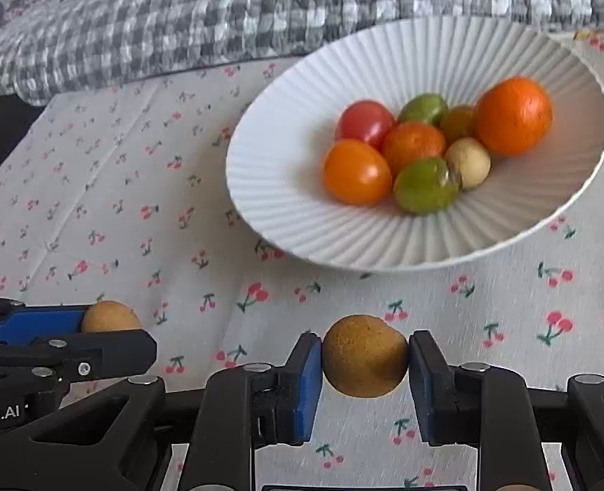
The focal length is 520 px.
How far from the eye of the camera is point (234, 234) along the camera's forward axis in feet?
1.03

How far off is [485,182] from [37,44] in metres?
0.59

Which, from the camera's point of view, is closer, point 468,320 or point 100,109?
point 468,320

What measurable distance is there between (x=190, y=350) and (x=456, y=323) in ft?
0.46

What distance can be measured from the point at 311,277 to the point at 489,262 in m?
0.09

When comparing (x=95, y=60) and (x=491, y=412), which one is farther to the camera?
(x=95, y=60)

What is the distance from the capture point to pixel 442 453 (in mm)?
196

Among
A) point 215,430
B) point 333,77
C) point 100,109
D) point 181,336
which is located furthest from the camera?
point 100,109

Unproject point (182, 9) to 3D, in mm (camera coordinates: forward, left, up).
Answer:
(475, 124, 231)

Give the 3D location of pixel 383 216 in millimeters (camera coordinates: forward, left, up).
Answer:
(267, -42, 15)

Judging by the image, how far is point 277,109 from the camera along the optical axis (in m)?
0.33

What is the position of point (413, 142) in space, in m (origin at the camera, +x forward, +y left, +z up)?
(0.269, -0.058, 0.055)

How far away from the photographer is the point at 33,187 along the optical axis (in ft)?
1.50

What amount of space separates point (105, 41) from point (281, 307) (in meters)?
0.41

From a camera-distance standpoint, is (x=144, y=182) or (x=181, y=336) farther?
(x=144, y=182)

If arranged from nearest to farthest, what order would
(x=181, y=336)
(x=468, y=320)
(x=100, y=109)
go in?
(x=468, y=320) → (x=181, y=336) → (x=100, y=109)

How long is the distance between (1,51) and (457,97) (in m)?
0.68

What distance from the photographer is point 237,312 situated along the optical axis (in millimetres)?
281

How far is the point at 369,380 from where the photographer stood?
0.13m

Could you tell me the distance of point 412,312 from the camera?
24.6cm

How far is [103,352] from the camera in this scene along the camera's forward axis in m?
0.18

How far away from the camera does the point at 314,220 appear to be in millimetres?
269

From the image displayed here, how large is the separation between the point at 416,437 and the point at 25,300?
0.30 m
